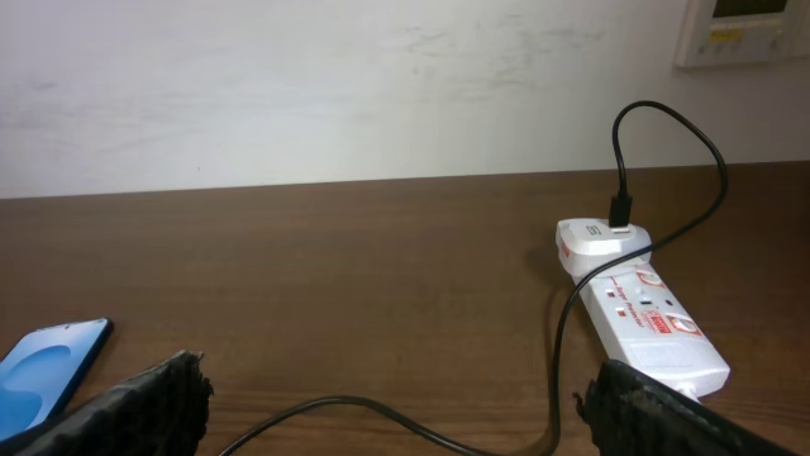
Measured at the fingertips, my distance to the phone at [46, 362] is 38.8 cm.
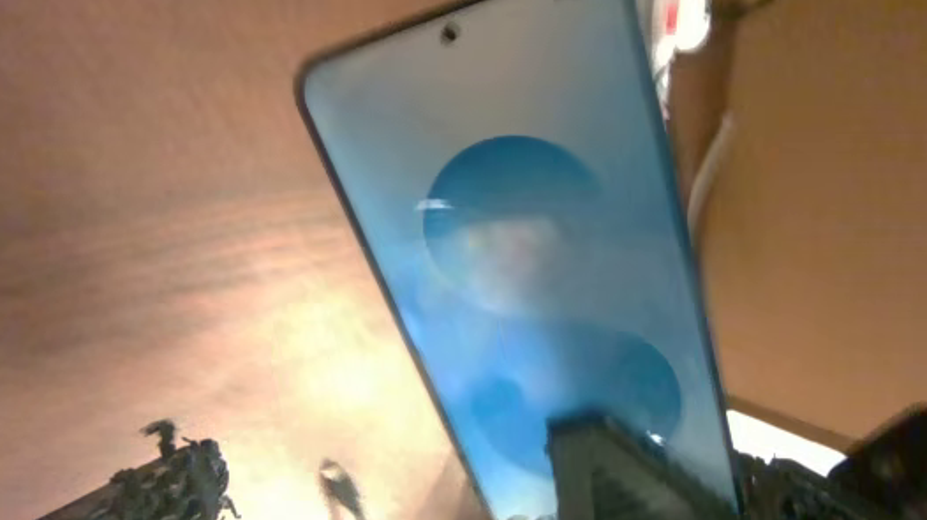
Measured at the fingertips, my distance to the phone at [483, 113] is 7.3 cm.
